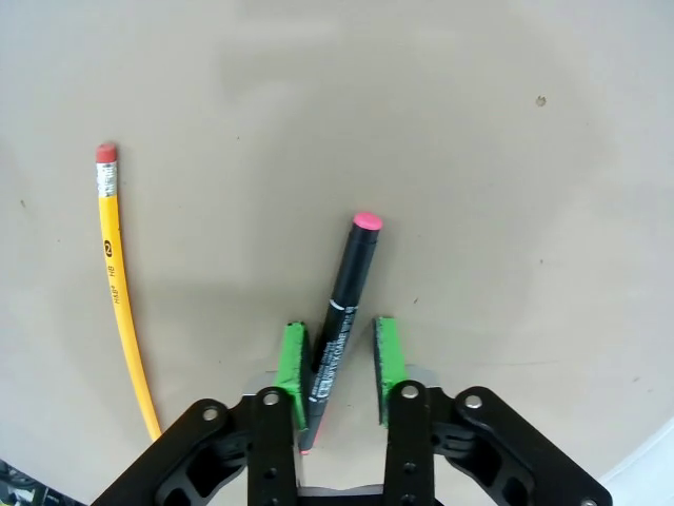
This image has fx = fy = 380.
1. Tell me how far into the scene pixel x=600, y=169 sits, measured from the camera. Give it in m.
The depth is 0.111 m.
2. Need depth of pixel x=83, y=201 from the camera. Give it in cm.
11.7 cm, roughly.
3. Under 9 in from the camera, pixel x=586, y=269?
Yes.
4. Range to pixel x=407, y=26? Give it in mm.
Depth: 91 mm.
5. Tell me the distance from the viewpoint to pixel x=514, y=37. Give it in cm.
I'd say 9.1 cm.
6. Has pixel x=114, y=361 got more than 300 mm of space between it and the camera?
No.
